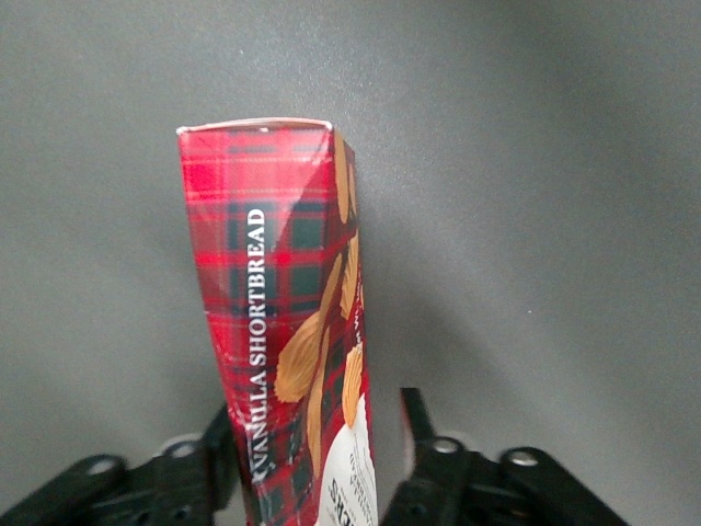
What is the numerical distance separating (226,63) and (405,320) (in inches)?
6.17

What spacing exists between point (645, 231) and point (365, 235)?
142mm

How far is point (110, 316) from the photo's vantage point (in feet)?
0.744

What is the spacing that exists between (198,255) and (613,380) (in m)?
0.223

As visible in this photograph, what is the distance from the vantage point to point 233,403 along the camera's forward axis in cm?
11.5

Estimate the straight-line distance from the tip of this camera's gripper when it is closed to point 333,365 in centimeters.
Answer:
2.0

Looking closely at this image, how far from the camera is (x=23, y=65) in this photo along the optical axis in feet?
0.682

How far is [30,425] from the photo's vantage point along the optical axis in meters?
0.237

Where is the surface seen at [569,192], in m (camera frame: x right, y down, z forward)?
(0.108, -0.038, 0.212)

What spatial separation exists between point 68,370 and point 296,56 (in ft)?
0.678

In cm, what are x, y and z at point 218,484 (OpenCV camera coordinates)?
(-3.8, 6.1, 12.0)

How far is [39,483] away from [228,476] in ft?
0.629

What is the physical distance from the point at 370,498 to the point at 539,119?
0.682ft

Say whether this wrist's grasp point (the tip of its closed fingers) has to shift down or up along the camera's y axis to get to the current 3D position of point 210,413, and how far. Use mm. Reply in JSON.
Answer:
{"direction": "down", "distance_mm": 28}

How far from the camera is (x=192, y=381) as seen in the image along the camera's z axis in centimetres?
23.1

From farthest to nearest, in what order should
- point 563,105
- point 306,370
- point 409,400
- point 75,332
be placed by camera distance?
point 75,332 → point 563,105 → point 409,400 → point 306,370

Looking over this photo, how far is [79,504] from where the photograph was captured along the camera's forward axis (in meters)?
0.093

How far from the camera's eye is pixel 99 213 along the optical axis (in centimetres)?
21.8

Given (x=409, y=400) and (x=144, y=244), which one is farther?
(x=144, y=244)

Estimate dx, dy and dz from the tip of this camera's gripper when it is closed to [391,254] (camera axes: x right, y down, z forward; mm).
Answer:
(32, -60, 55)

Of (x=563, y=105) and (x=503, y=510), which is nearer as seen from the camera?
(x=503, y=510)

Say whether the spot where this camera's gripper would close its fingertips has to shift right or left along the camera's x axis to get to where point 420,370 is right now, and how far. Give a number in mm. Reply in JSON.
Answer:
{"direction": "right", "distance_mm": 48}

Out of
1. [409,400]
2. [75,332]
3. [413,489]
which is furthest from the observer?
[75,332]

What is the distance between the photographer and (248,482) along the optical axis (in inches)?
4.59

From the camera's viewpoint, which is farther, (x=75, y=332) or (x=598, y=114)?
(x=75, y=332)

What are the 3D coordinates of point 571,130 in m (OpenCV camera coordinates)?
(0.107, -0.068, 0.208)

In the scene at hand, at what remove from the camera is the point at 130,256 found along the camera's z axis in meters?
0.221
